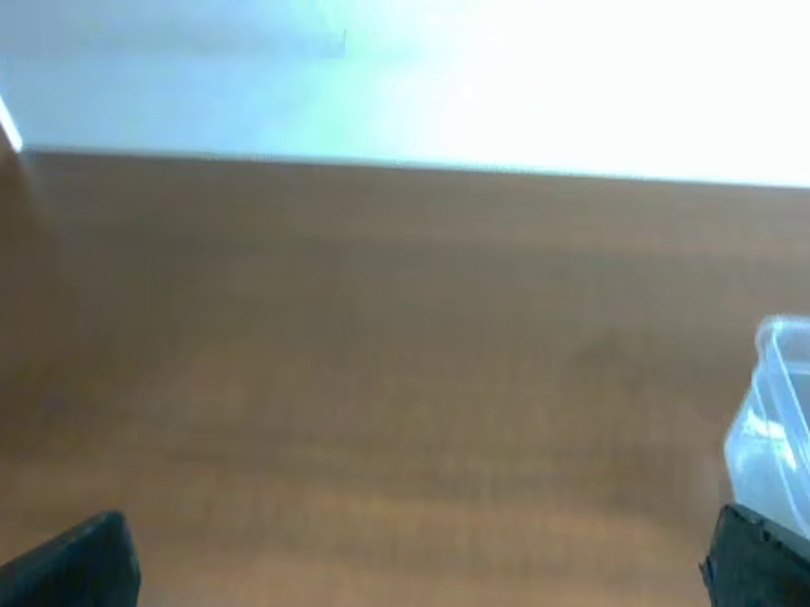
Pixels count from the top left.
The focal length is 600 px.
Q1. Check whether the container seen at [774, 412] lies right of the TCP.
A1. yes

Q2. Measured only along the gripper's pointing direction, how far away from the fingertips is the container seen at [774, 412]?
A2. about 185 mm

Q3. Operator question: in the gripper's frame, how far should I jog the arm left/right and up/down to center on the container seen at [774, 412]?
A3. 179 mm to the right and 100 mm down

